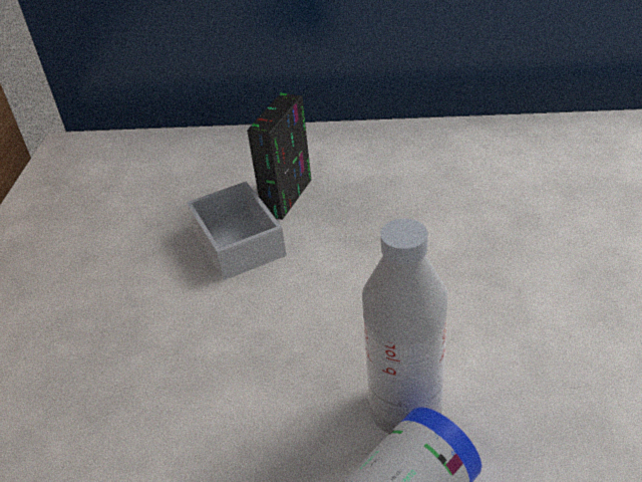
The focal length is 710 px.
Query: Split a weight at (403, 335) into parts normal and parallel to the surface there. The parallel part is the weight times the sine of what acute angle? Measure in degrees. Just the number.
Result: 90
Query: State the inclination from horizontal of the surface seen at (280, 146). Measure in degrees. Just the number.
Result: 90
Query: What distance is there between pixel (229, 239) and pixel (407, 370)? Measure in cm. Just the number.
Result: 31
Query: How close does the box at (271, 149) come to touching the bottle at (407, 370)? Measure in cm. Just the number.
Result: 24
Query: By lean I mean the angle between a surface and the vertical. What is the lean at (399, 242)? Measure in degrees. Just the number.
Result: 89
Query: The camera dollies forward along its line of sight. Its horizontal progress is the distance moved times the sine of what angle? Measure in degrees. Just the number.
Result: 50
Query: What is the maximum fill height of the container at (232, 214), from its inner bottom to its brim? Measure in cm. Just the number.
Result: 3
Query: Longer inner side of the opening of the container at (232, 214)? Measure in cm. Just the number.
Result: 9
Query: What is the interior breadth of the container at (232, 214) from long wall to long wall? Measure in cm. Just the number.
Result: 6
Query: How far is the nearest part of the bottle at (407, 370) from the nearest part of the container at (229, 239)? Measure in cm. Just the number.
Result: 19
